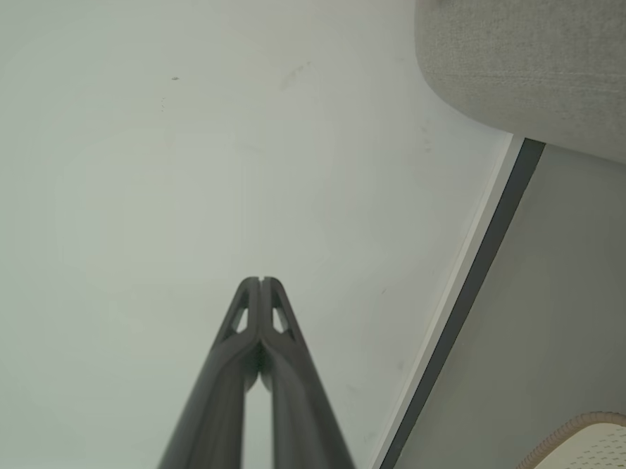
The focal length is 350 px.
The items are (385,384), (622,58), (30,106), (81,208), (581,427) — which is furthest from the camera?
(385,384)

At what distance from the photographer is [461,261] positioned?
0.686 m

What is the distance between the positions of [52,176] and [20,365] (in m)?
0.435

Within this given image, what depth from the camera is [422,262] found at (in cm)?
67.5

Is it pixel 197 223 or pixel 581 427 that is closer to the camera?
pixel 581 427

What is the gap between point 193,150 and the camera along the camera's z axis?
51.6 centimetres

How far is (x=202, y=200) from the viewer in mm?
549

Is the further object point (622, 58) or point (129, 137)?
point (129, 137)

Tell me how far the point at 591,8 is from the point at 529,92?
0.227ft

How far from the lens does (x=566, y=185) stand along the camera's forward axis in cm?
57.9

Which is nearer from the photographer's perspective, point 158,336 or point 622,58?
point 622,58

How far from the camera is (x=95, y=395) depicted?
2.193ft

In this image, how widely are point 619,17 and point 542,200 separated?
0.506m

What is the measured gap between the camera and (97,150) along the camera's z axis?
1.602 ft

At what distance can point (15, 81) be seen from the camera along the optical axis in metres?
0.431

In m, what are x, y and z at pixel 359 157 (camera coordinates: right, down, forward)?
(0.071, -0.121, 0.572)

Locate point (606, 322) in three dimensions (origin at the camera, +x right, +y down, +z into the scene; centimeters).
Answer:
(39.7, 12.0, 49.1)

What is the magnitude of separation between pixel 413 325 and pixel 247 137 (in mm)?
508

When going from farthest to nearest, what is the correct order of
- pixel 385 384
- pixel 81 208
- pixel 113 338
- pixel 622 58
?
1. pixel 385 384
2. pixel 113 338
3. pixel 81 208
4. pixel 622 58

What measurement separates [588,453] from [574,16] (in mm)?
428

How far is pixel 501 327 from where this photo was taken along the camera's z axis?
665 millimetres

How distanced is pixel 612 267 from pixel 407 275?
0.962 feet

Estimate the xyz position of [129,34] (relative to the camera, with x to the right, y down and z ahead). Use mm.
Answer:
(-245, -269, 443)
